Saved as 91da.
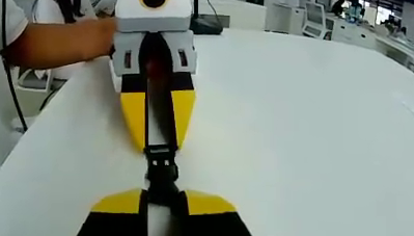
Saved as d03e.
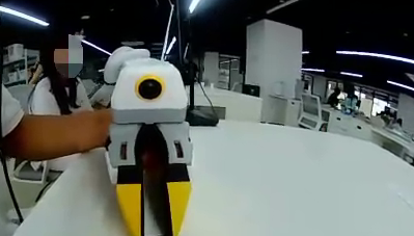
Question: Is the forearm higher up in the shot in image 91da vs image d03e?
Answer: Yes.

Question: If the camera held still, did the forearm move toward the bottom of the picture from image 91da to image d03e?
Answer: Yes.

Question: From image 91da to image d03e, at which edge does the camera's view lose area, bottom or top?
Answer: Bottom.

